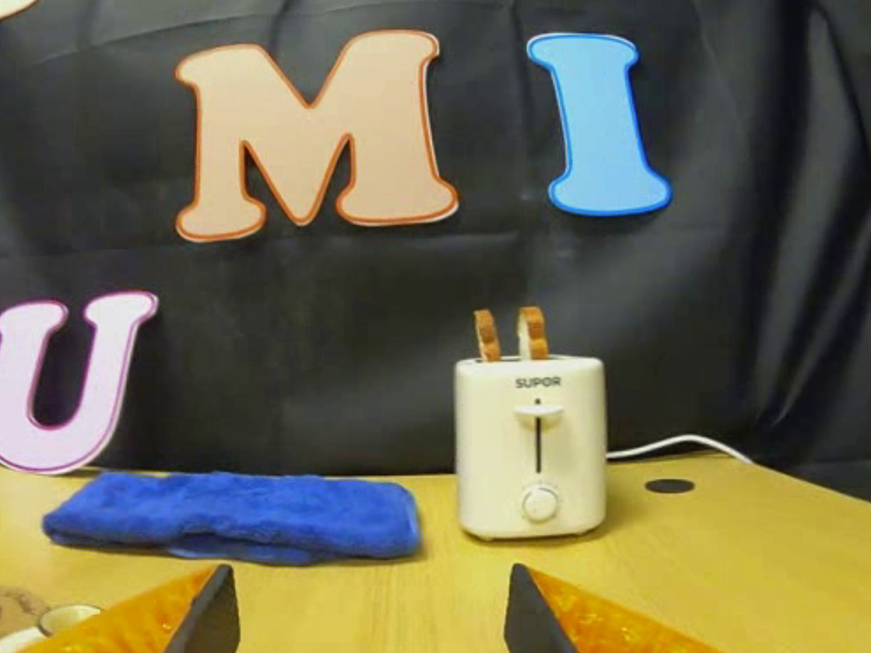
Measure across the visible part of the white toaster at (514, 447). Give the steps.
Real size ≈ 13.2 cm
Edge pixels: (457, 449), (605, 445)
Size in pixels = √((605 − 457)² + (449 − 445)²) = 148 px
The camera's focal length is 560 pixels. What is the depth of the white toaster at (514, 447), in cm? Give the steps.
Depth = focal length × real size ÷ size in pixels = 560 × 13.2 ÷ 148 = 49.9 cm
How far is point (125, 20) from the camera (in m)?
0.749
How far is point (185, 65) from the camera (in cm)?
73.0
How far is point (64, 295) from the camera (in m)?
0.792
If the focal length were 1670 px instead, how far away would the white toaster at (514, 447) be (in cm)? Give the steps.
Depth = focal length × real size ÷ size in pixels = 1670 × 13.2 ÷ 148 = 148.9 cm
